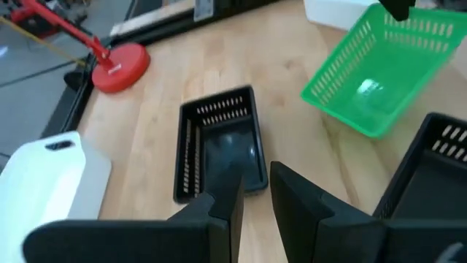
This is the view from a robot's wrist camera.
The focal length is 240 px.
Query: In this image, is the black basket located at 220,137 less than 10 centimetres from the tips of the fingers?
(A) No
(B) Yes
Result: A
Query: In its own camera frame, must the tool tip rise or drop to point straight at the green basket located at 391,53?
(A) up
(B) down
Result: A
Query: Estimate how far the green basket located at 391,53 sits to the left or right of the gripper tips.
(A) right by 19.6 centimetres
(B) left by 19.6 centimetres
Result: A
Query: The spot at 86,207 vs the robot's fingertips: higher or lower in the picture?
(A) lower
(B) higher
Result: A
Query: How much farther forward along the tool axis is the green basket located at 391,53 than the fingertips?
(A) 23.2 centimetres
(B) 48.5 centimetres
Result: A
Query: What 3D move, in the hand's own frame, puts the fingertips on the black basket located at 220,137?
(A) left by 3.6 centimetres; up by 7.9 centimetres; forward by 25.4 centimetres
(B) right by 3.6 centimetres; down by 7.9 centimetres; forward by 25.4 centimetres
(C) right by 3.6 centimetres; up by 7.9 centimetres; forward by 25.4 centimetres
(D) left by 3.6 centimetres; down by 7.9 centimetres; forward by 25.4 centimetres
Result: D
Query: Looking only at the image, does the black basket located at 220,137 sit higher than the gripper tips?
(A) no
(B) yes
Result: B
